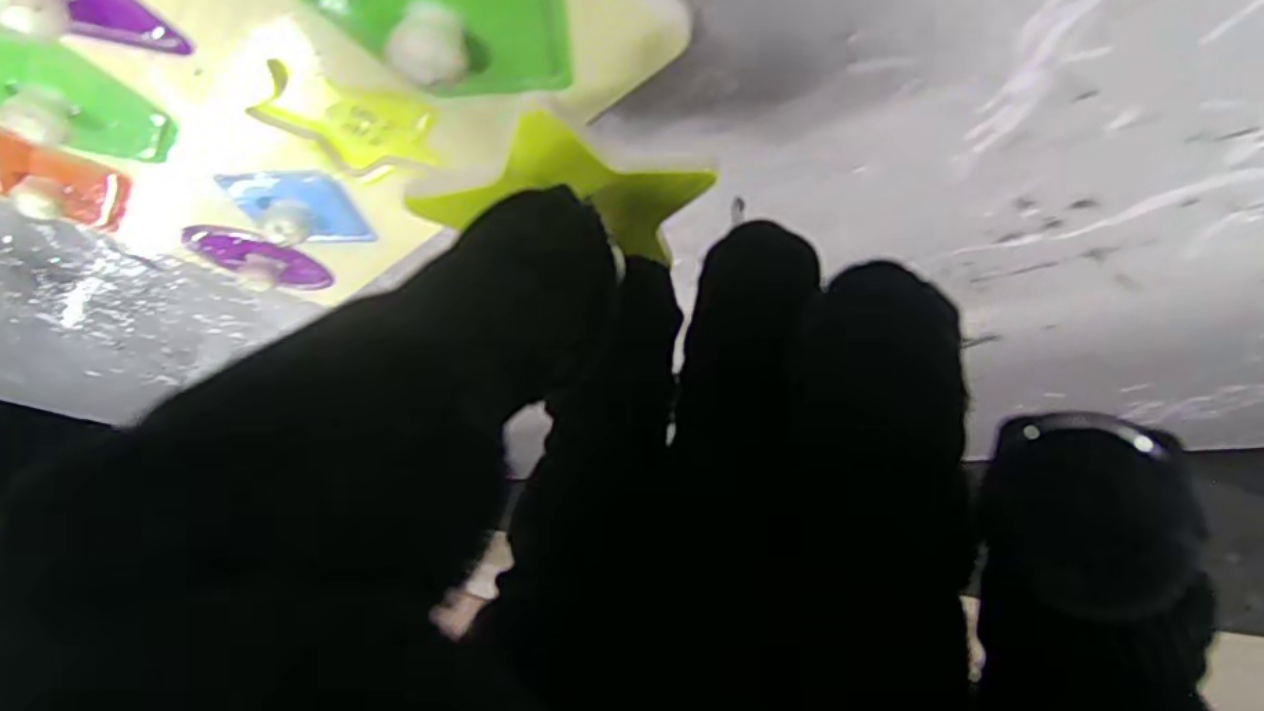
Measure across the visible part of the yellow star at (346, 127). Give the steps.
True size ~ 3.9 cm
Endpoints: (257, 103), (431, 151)
Apparent size = sqrt((431 - 257)**2 + (151 - 103)**2) = 180 px
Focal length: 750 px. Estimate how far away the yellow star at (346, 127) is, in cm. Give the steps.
Distance from the camera = focal length * true size / apparent size = 750 * 3.9 / 180 = 16.2 cm
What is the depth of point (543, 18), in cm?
13.0
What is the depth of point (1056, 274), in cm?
19.8
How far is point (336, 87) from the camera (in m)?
0.156
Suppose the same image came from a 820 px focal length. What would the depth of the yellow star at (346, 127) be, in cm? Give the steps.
Distance from the camera = focal length * true size / apparent size = 820 * 3.9 / 180 = 17.8 cm
